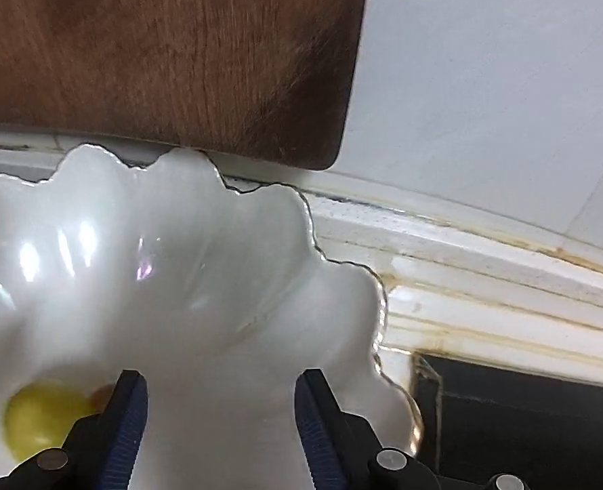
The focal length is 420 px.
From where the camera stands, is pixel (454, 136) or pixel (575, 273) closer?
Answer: pixel (454, 136)
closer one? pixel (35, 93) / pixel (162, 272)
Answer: pixel (35, 93)
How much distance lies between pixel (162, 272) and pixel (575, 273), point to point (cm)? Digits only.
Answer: 26.6
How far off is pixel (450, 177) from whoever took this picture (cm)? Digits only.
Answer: 21.8
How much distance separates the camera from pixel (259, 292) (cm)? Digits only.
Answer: 22.2
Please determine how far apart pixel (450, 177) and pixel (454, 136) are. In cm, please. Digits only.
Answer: 2.8
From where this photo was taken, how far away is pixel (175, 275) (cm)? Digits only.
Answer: 23.6
